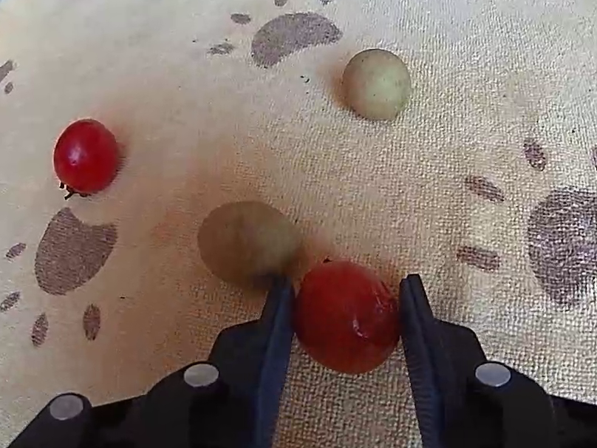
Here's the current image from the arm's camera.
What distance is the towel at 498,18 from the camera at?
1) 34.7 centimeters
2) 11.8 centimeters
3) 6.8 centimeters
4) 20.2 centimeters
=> 4)
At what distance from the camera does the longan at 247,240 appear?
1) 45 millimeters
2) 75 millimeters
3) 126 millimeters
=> 3)
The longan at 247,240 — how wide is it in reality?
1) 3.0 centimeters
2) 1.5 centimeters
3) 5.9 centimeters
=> 1)
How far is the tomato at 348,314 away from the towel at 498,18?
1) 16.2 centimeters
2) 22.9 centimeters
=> 1)
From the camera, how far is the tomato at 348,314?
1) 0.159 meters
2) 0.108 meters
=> 2)
